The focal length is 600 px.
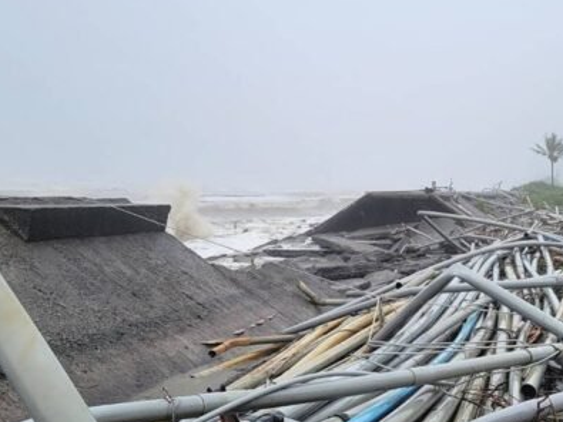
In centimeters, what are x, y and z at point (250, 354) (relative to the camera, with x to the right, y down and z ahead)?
(-21, 106, 447)

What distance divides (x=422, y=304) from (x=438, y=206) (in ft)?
35.5

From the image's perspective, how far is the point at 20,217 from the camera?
5.05 m

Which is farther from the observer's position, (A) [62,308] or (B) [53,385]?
(A) [62,308]

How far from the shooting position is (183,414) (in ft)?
6.23

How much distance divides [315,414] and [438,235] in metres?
8.83

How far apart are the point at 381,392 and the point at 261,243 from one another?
35.0ft

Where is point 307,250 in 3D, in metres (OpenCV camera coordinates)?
(0.49, 0.70, 10.58)

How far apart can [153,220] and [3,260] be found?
1.93 metres

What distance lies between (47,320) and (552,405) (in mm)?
3393

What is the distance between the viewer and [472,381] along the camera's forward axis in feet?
8.41

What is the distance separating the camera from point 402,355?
305 centimetres

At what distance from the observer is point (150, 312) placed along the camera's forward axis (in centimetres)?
513

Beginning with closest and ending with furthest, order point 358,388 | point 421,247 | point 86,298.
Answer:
point 358,388
point 86,298
point 421,247

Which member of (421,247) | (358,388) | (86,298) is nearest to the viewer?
(358,388)

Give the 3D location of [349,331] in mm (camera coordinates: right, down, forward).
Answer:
(459, 792, 3903)

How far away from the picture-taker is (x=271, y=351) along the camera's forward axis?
4.53m

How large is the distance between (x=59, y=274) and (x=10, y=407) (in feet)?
4.79

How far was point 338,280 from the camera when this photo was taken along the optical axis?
8541 mm

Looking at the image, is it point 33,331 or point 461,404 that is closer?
point 33,331

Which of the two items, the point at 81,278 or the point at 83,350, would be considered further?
the point at 81,278

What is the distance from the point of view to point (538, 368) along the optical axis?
2.64m

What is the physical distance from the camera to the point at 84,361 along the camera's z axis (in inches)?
163
